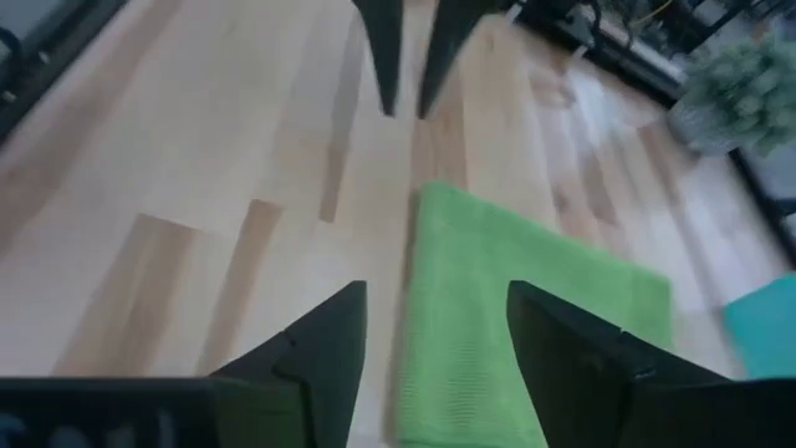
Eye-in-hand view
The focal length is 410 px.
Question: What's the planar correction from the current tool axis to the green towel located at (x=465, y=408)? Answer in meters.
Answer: right: 0.022 meters; down: 0.098 meters

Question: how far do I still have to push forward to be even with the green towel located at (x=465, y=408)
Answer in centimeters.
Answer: 5.7 centimeters

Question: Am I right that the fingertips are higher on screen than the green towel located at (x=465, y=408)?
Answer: yes

